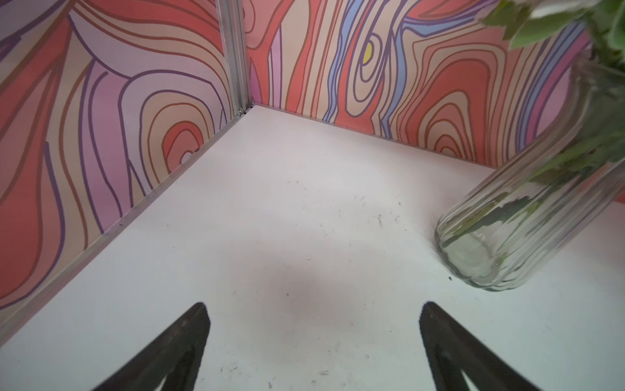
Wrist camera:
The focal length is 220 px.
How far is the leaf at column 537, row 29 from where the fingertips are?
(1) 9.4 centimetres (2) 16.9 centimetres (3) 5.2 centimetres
(2) 16.9 centimetres
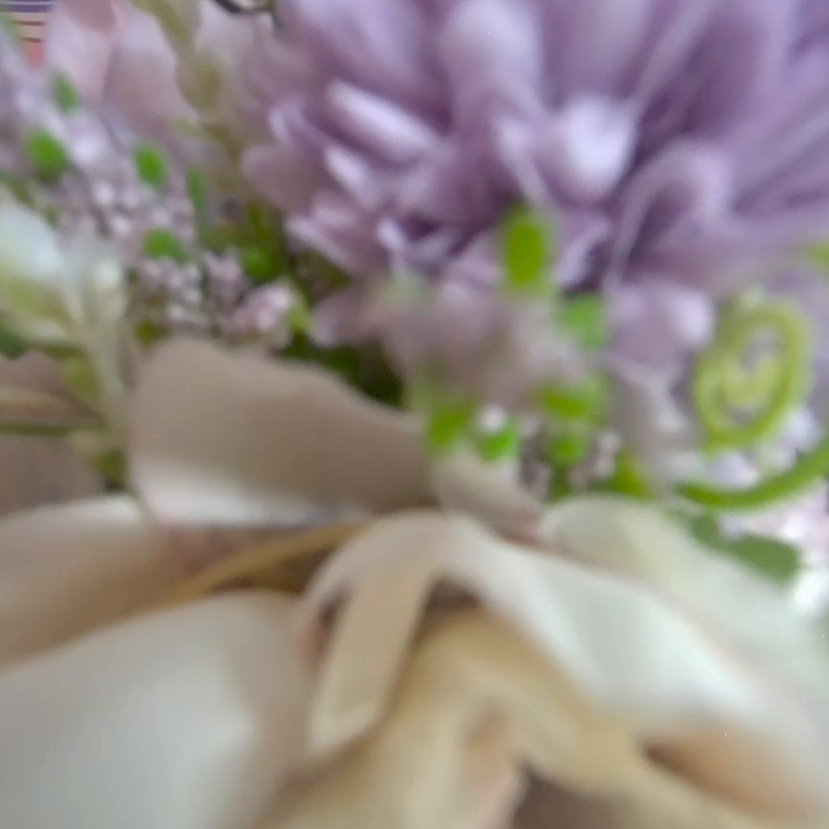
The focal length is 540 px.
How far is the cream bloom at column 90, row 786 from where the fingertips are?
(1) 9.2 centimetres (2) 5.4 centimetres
(2) 5.4 centimetres
